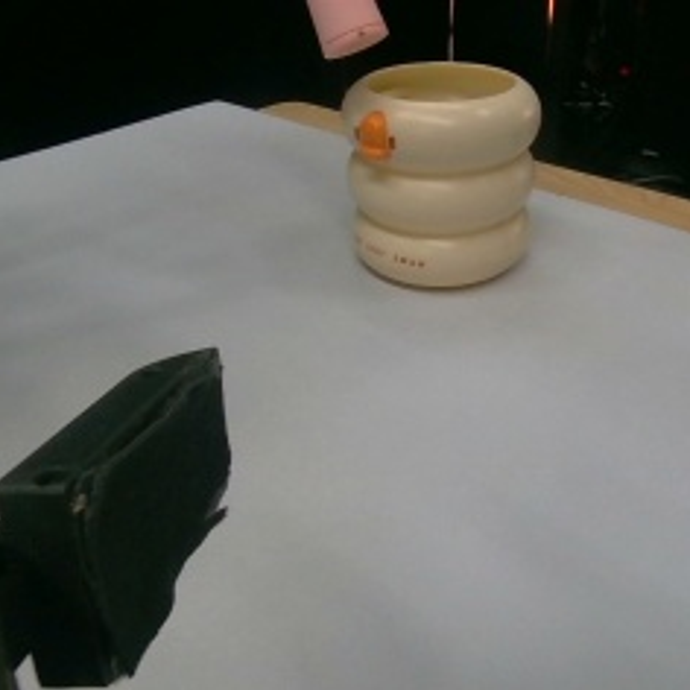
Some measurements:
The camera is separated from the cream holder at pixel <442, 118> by 0.290 m.
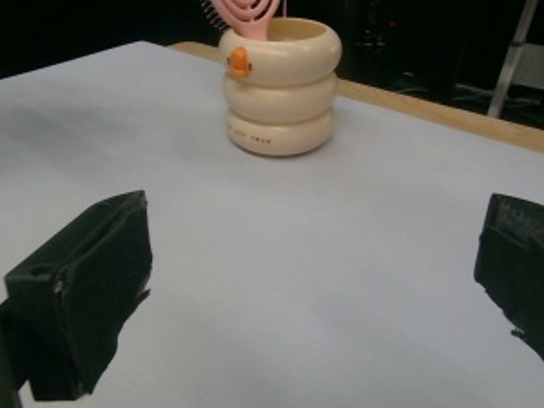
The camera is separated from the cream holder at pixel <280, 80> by 0.302 m.
